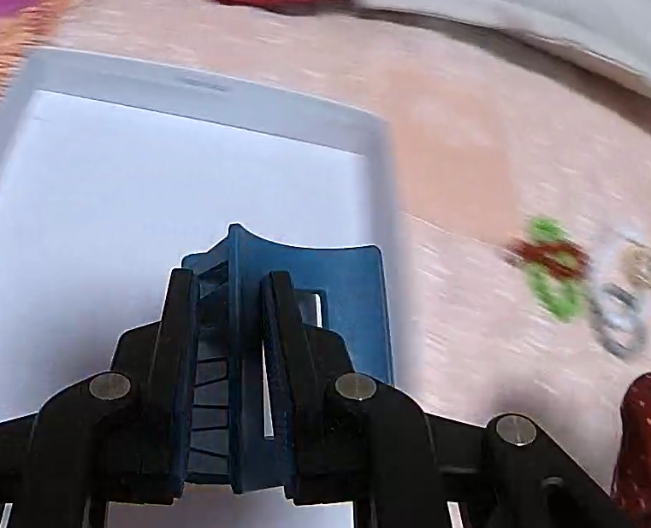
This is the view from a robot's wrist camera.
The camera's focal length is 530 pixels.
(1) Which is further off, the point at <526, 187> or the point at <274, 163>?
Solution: point at <526, 187>
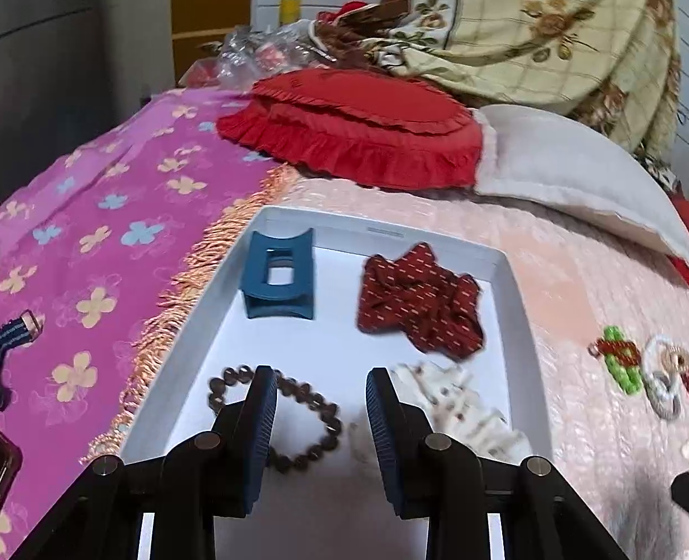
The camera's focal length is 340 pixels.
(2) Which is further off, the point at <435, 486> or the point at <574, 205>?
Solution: point at <574, 205>
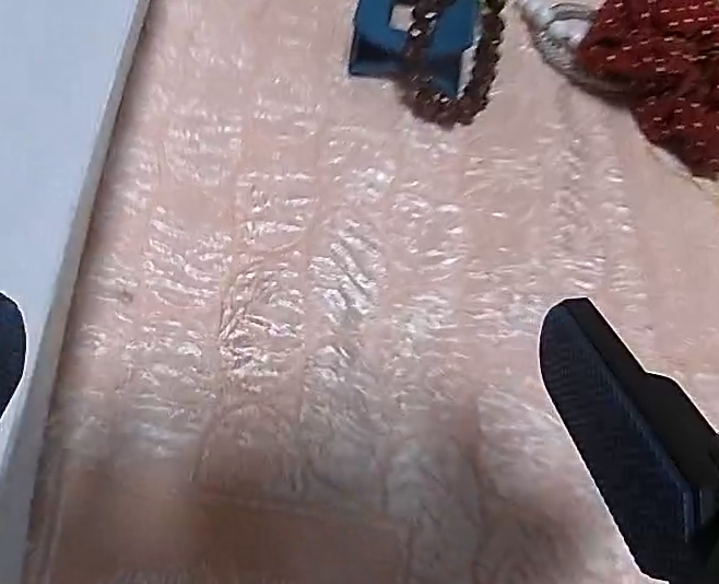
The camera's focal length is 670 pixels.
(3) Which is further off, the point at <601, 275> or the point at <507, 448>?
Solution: point at <601, 275>
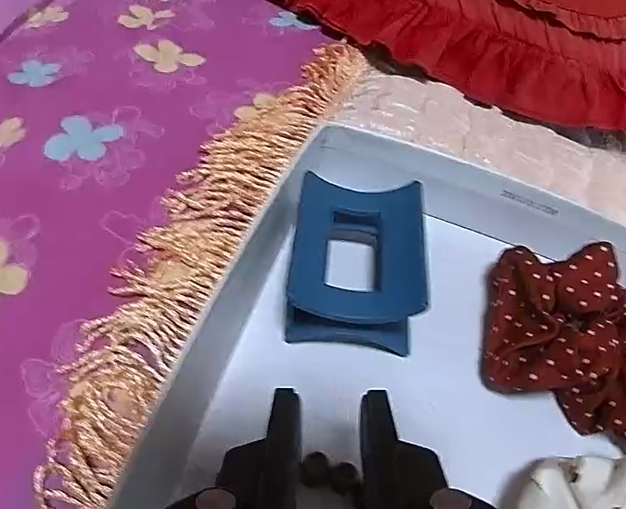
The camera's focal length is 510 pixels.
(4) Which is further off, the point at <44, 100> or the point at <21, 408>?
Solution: point at <44, 100>
